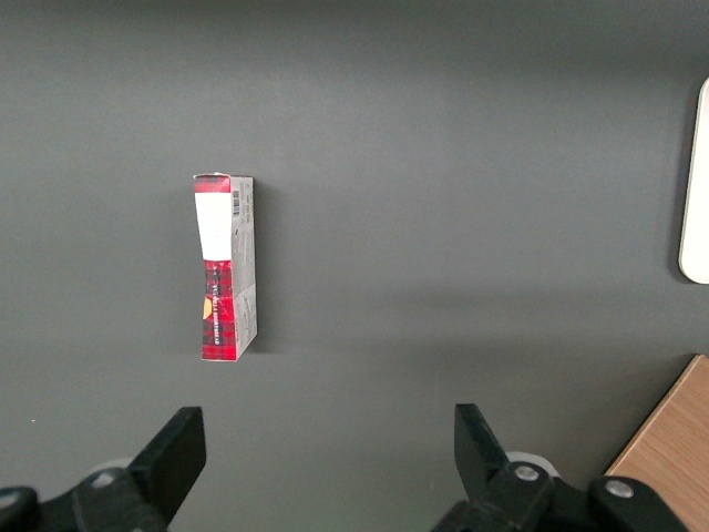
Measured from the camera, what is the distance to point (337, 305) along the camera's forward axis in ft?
1.85

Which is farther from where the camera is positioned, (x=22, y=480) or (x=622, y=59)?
(x=22, y=480)

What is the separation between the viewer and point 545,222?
54.3 cm

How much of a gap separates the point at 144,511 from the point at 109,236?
1.788ft

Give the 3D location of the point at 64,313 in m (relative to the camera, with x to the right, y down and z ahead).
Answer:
(-0.387, 0.055, 0.564)

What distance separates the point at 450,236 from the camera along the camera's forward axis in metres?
0.55

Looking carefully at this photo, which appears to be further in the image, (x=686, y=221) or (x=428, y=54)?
(x=686, y=221)

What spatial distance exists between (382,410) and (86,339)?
1.342 feet

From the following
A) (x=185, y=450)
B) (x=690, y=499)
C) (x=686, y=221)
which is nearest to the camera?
(x=185, y=450)

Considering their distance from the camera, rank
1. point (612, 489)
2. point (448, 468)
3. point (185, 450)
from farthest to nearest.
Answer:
point (448, 468)
point (185, 450)
point (612, 489)

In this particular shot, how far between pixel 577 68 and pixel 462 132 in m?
0.15

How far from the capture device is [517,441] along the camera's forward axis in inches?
24.13

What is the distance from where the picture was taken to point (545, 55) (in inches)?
19.91

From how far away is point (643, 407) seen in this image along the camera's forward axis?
58.9 centimetres

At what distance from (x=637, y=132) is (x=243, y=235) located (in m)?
0.49

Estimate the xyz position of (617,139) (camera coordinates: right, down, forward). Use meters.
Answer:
(0.319, -0.163, 0.524)

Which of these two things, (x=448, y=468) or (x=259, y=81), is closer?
(x=259, y=81)

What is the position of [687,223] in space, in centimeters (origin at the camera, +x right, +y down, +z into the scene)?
(41.7, -6.1, 54.0)

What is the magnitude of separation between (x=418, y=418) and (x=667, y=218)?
16.30 inches

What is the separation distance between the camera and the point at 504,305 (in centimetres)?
56.3

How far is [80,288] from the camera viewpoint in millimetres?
558

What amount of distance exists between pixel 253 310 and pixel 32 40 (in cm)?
40.7

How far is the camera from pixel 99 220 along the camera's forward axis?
54.0 centimetres
